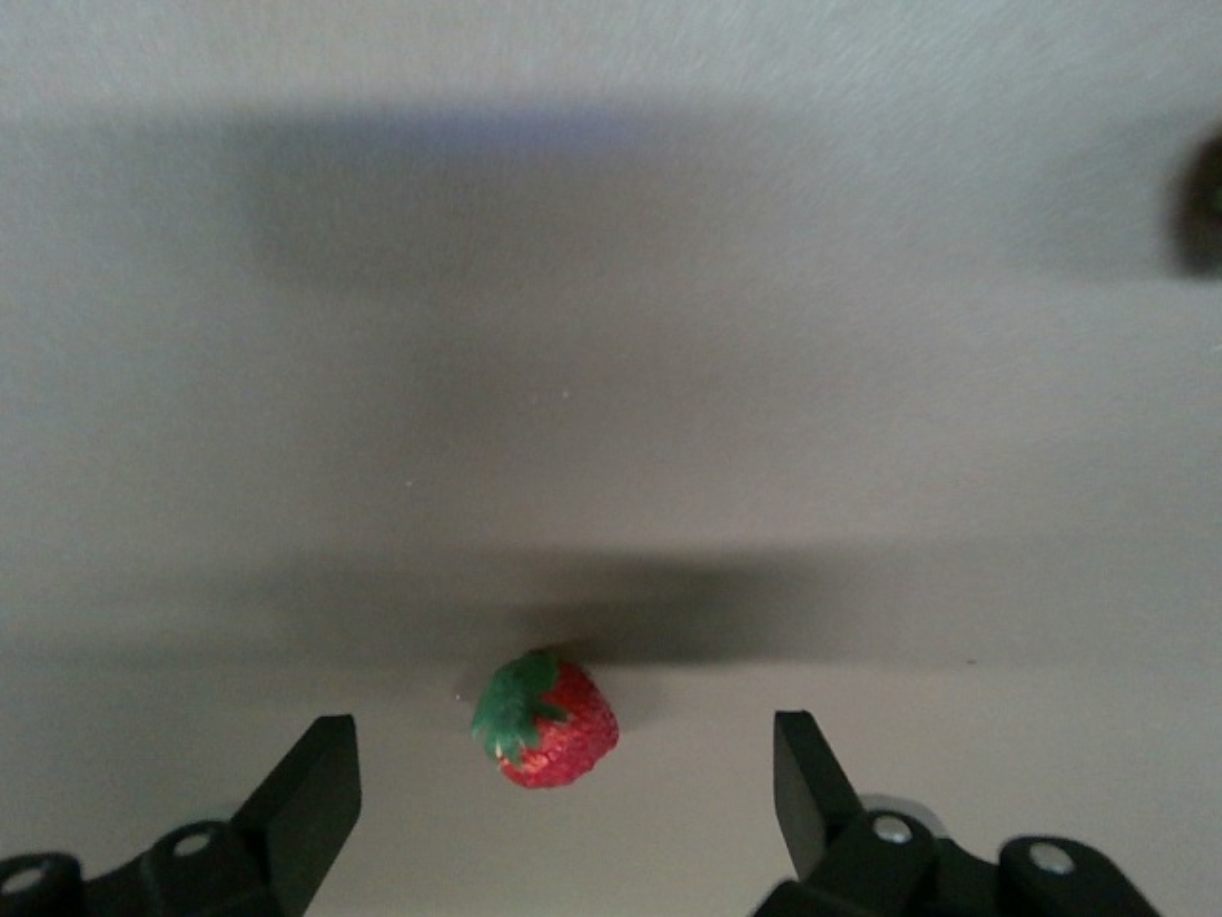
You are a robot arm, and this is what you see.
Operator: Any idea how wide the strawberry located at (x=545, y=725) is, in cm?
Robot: 3.1 cm.
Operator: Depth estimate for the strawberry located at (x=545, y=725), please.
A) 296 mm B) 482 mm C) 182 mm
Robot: C) 182 mm
